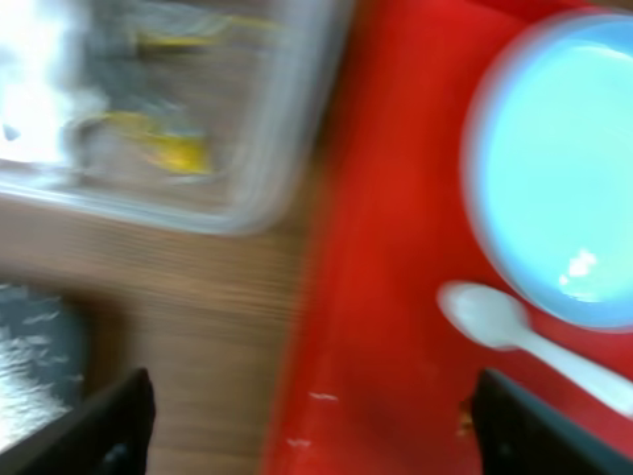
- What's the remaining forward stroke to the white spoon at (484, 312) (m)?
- about 0.142 m
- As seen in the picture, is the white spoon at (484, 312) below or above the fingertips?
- above
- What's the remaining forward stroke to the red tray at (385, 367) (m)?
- about 0.126 m
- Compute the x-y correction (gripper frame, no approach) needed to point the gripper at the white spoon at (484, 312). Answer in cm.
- right 10.2 cm, then down 8.1 cm
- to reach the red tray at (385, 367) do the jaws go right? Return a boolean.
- true
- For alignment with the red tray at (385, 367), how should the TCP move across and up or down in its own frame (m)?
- right 0.042 m, then down 0.110 m
